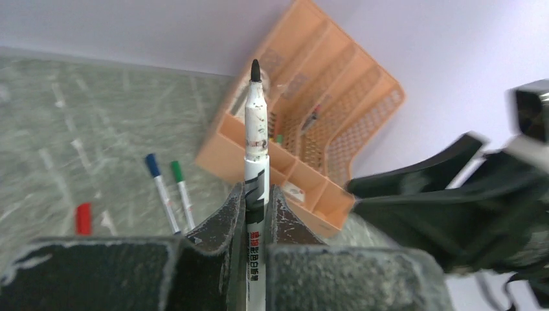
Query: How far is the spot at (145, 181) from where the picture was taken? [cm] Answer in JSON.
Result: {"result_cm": 41.7}
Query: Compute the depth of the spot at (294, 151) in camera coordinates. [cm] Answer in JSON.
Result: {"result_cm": 57.4}
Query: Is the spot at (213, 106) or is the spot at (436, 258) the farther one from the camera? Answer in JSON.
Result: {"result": "spot at (213, 106)"}
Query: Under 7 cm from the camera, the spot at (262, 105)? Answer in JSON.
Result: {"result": false}
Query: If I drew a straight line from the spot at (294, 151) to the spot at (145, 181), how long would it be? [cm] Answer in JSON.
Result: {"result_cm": 28.5}
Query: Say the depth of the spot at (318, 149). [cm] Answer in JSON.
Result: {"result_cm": 66.5}
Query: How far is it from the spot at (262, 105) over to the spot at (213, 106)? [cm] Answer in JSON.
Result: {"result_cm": 55.5}
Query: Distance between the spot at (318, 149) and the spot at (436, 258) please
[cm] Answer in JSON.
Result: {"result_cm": 46.9}
